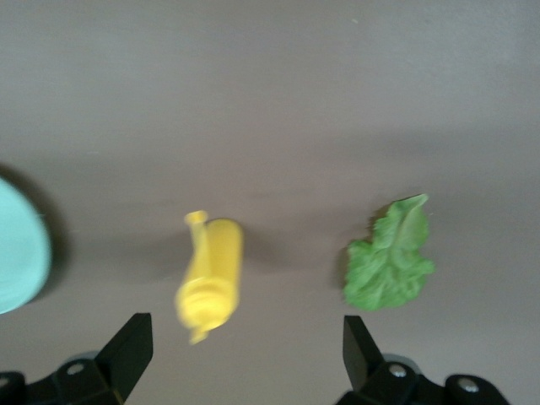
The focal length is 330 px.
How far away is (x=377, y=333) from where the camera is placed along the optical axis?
1.545 ft

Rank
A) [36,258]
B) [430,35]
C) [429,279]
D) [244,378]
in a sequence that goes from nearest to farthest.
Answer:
[430,35] → [36,258] → [429,279] → [244,378]

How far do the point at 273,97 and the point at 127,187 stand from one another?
0.20 m

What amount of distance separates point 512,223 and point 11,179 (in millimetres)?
618

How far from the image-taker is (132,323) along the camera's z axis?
5.37 inches

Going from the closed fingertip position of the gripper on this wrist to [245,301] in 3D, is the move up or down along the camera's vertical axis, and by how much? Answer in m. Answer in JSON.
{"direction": "down", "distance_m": 0.072}

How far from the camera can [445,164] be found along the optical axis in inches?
15.46

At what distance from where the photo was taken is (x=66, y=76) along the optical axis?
1.109ft

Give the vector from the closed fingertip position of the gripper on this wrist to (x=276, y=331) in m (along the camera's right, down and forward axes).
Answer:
(0.017, 0.120, 0.295)

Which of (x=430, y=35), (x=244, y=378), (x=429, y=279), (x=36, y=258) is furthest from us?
(x=244, y=378)

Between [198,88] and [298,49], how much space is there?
113mm

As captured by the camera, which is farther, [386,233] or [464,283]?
[464,283]

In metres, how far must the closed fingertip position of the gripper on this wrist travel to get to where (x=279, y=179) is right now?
0.24

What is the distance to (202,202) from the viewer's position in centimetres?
39.1

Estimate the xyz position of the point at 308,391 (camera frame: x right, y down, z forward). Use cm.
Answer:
(5.6, 29.0, 50.0)

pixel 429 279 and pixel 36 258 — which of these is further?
pixel 429 279

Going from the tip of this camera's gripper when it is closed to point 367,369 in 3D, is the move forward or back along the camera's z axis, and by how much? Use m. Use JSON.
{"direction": "back", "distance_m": 0.050}

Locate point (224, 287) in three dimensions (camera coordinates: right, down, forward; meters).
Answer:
(-0.039, 0.068, 0.267)

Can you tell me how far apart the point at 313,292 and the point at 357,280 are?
6.3cm

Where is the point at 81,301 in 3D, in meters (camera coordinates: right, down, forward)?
(-0.251, 0.129, 0.426)

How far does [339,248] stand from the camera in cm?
42.2

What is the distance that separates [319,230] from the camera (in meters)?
0.41

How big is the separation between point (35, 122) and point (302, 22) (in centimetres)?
30.5

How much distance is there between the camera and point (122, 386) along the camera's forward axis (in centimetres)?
12.0

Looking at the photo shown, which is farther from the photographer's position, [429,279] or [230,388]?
[230,388]

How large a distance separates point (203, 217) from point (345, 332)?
10.97 inches

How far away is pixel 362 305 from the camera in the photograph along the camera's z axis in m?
0.44
